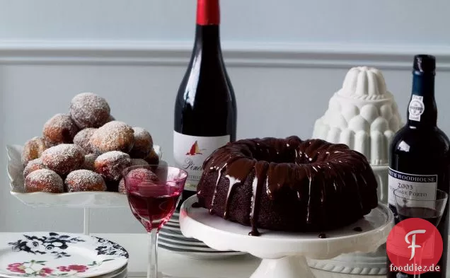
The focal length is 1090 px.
Of the stack of plates at (186, 243) and the chocolate bundt cake at (287, 184), which has the smaller depth?
The chocolate bundt cake.
depth of pixel (147, 217)
Say it as you would aloud.
One hundred thirty-five centimetres.
How far is pixel (383, 180) from where the picture was taken? Say it as you would aloud.
One hundred fifty-two centimetres.
how far is the stack of plates at (186, 243) from pixel (66, 127) in real life
Say it as you would aloud.
Twenty-seven centimetres.
